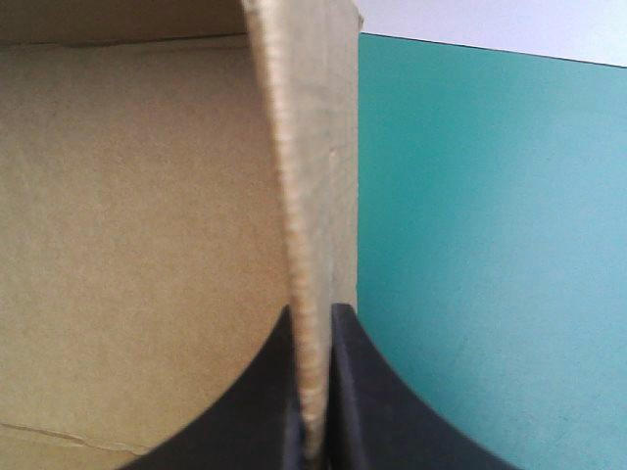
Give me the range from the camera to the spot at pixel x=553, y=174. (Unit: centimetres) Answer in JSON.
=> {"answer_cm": 42.2}
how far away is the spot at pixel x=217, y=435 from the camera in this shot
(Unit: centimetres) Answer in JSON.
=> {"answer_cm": 6.6}
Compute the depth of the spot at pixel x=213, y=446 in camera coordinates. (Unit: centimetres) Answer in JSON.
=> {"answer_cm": 6.4}
